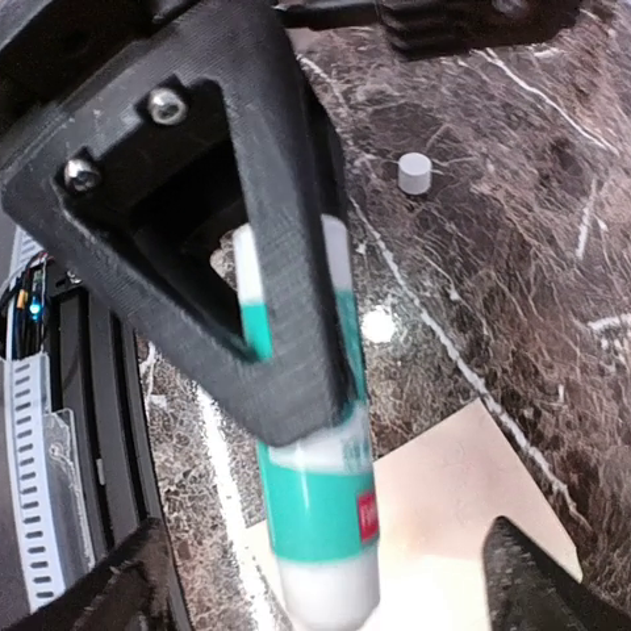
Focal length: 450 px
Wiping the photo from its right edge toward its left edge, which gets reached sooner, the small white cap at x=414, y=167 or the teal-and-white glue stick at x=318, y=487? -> The small white cap
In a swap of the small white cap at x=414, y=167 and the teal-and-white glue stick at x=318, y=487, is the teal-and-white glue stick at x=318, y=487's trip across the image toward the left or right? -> Right
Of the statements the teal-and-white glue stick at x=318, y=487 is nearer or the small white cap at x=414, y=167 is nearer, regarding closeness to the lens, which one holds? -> The teal-and-white glue stick is nearer
